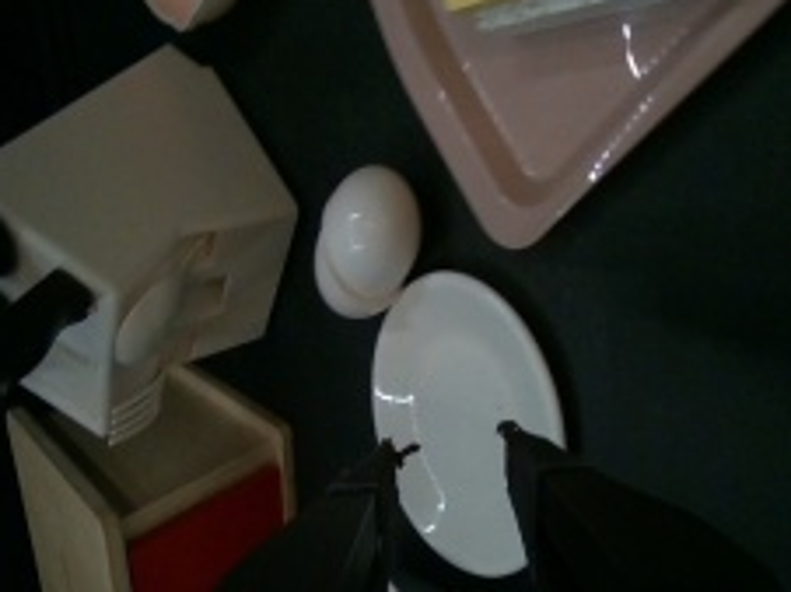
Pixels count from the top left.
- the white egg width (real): 4.1 centimetres
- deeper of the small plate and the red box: The red box
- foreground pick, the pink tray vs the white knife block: The pink tray
